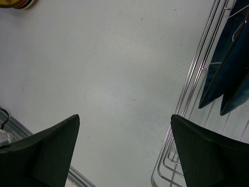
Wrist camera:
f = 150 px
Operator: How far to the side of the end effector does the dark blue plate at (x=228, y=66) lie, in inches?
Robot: Right 4.8 in
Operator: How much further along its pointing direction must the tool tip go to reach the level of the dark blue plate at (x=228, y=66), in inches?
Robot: 2.4 in
